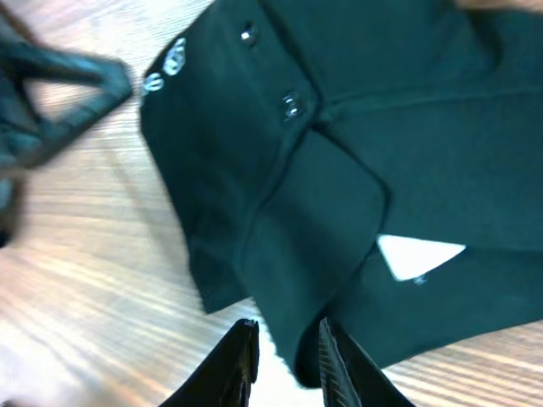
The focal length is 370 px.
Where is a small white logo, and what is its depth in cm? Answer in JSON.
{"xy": [174, 61], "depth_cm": 22.0}
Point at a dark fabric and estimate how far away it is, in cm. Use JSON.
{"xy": [439, 147], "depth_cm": 15.1}
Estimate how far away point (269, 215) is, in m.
0.189
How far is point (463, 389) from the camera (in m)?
0.189
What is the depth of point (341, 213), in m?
0.172
